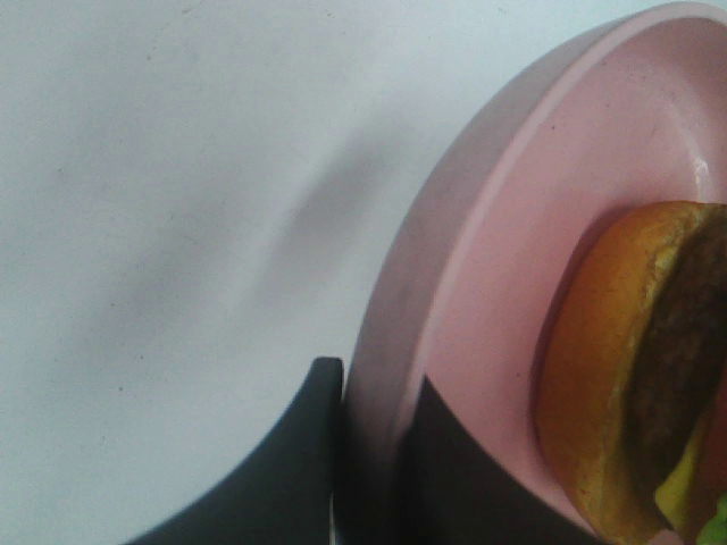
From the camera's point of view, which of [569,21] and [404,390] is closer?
[404,390]

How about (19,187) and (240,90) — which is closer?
(19,187)

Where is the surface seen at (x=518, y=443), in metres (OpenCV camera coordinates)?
(0.039, 0.048, 0.145)

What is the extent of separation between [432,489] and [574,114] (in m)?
0.095

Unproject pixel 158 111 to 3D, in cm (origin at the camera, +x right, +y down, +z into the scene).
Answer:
(-7.0, -4.8, 19.5)

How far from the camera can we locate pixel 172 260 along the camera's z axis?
0.660ft

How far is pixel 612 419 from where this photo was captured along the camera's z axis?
130 millimetres

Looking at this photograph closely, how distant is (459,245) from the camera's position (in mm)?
86

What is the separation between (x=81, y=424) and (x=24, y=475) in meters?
0.021

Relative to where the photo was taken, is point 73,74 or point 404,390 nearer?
point 404,390

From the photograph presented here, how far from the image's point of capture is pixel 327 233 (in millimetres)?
243

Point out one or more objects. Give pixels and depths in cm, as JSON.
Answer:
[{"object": "burger", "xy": [619, 375], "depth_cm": 13.1}, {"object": "pink plate", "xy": [511, 226], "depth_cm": 13.2}]

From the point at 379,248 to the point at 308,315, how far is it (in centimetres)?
4.7

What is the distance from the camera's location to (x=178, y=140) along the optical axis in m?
0.200

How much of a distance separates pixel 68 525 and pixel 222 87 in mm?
157

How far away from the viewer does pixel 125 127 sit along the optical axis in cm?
18.8

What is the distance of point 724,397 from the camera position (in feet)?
0.389

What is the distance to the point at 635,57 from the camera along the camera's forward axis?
0.131 m
